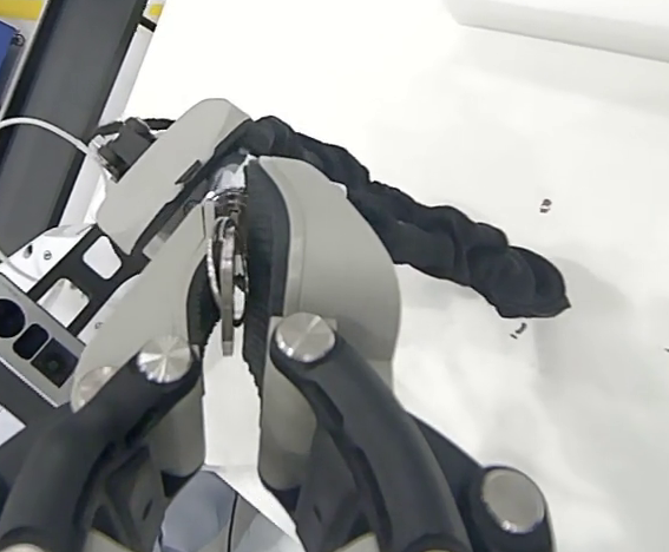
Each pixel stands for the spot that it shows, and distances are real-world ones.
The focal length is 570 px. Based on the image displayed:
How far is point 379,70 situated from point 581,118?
0.546 feet

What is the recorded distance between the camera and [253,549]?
0.76m

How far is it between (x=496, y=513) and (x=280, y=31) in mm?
534

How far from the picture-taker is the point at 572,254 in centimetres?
38.1

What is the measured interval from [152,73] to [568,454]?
558 millimetres

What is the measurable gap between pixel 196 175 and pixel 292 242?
0.09 metres

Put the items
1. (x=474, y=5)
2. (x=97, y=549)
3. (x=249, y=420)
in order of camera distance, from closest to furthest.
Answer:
(x=97, y=549) < (x=474, y=5) < (x=249, y=420)

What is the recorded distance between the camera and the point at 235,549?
0.78 meters

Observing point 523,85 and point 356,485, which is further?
point 523,85

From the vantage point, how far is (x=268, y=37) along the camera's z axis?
21.17 inches

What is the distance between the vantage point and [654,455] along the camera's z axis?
13.74 inches

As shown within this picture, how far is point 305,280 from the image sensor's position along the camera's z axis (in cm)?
9.9

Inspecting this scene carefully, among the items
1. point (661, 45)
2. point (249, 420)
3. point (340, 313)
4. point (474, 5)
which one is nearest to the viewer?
point (340, 313)

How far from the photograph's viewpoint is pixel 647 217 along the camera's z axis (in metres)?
0.36

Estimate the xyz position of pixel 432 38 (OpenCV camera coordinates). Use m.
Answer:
(0.078, -0.191, 0.447)

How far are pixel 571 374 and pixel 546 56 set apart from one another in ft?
0.71

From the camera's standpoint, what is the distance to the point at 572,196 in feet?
1.26

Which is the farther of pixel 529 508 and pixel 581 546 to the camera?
pixel 581 546

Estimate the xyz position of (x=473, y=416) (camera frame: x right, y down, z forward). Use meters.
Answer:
(0.089, 0.093, 0.400)

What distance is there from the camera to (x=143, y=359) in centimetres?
8.4

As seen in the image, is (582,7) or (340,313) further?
(582,7)

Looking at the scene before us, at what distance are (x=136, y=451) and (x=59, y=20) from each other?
1463 millimetres

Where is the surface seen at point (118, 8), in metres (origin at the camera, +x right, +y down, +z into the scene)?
(-0.463, -0.567, 1.088)
